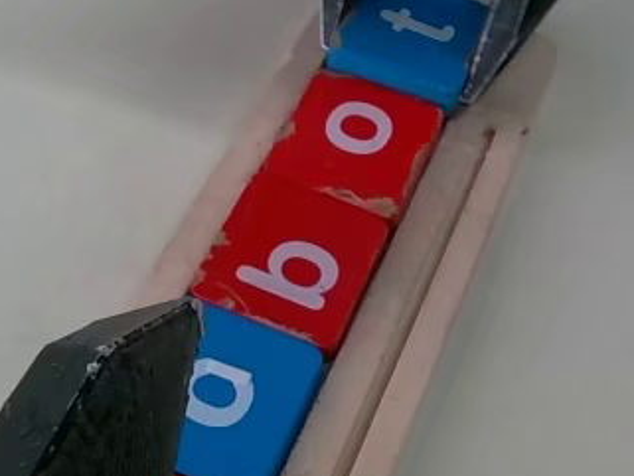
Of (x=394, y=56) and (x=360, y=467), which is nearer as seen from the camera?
(x=360, y=467)

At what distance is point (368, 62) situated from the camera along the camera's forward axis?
179mm

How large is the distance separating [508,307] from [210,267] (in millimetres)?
61

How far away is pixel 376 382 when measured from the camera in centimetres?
14.9

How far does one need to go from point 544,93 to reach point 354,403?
90 millimetres

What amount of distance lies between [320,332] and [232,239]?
27mm

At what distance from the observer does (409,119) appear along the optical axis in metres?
0.175

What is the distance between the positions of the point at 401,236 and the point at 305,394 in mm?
41

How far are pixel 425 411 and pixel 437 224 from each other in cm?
4.1

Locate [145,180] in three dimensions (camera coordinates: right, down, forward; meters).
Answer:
(-0.037, -0.012, 0.175)

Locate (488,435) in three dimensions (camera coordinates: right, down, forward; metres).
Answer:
(0.033, 0.038, 0.145)

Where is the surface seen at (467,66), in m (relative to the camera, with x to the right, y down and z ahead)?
(0.034, -0.039, 0.178)

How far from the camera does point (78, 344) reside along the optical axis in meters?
0.078

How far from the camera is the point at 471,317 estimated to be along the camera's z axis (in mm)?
157

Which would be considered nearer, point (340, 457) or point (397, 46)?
point (340, 457)

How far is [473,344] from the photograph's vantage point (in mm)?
154

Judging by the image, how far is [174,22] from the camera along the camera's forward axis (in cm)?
19.6

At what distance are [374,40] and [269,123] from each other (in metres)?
0.031

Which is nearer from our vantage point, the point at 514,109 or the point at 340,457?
the point at 340,457

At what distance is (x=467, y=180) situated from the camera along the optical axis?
0.172 metres

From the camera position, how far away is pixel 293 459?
0.465 ft
